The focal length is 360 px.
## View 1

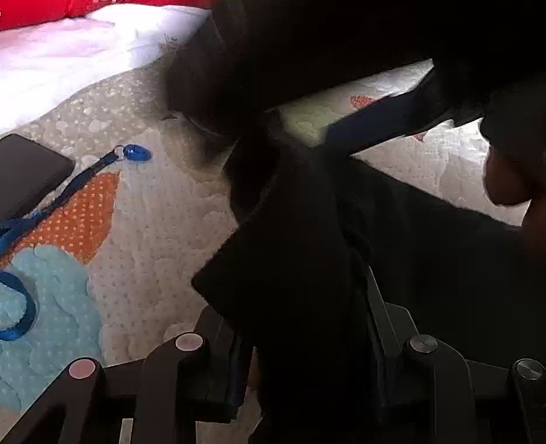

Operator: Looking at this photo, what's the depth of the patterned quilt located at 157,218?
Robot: About 19.7 centimetres
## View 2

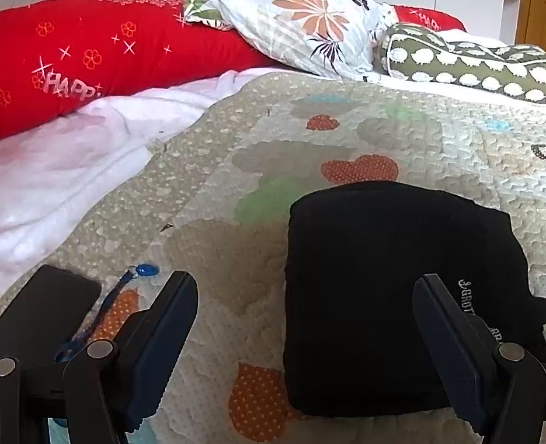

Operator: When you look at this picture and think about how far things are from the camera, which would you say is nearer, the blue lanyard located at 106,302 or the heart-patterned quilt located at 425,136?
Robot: The blue lanyard
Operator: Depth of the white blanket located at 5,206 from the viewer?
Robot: About 40.0 centimetres
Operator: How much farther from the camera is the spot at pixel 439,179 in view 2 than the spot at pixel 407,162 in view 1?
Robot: 11.5 centimetres
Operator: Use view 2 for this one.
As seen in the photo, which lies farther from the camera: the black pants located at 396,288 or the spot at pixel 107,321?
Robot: The spot at pixel 107,321
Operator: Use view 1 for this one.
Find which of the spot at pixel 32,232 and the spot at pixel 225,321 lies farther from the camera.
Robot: The spot at pixel 32,232
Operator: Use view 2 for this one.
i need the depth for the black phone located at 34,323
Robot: About 24.8 centimetres
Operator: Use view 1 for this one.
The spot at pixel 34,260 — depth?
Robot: About 15.7 centimetres
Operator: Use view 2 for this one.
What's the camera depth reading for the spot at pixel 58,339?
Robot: About 24.2 centimetres
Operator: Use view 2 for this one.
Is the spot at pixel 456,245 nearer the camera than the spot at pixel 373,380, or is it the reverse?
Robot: The spot at pixel 373,380
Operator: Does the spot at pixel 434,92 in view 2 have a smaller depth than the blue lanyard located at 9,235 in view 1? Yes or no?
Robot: No
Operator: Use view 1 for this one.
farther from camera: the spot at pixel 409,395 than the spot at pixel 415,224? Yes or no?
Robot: No
